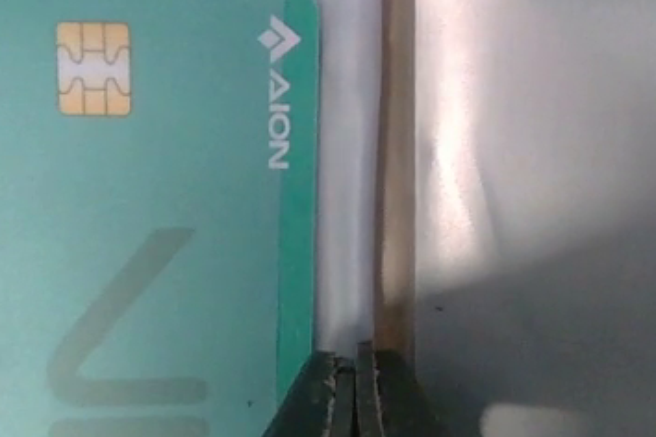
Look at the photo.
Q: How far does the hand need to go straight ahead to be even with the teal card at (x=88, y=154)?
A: 0.5 cm
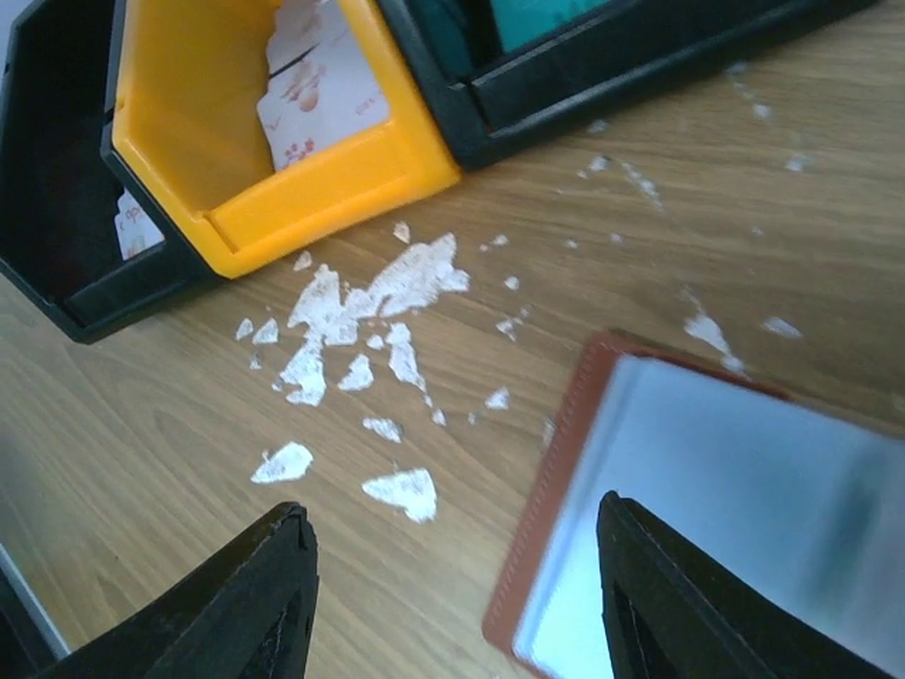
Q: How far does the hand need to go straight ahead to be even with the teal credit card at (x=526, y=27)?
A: 16.2 cm
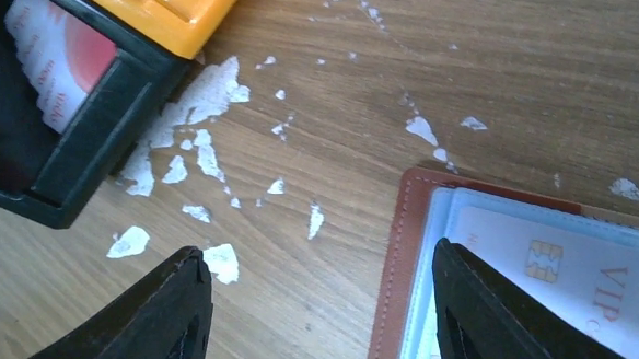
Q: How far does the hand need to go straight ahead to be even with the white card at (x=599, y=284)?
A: 1.6 cm
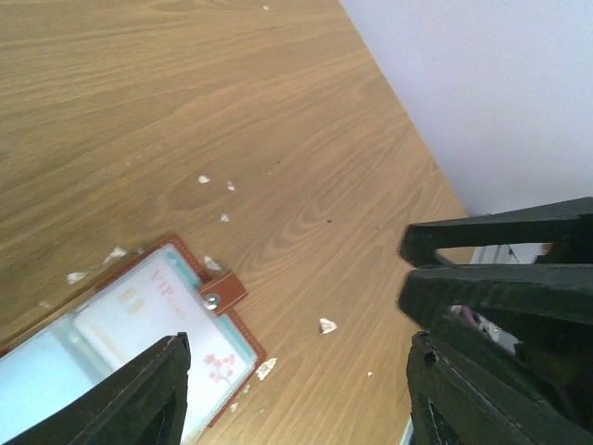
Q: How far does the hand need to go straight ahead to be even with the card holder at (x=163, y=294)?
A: 9.7 cm
